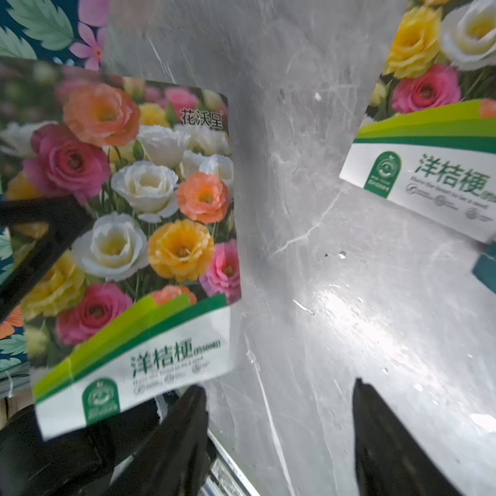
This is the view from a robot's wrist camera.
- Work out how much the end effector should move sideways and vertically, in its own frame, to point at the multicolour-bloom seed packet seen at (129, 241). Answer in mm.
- 77 mm to the left, 22 mm up.
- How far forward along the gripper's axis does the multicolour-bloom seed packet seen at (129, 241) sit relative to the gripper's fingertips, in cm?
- 7.1 cm.
